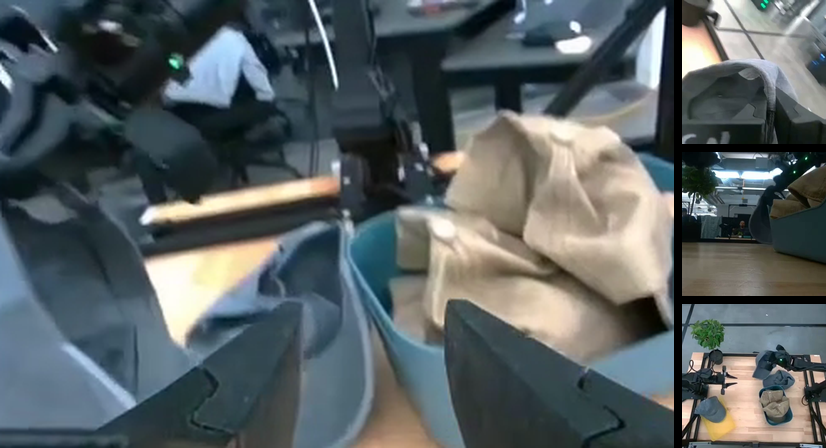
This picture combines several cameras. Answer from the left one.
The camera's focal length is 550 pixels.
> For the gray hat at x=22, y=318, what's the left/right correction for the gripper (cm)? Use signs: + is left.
15.1
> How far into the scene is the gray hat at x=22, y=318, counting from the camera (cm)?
24.8
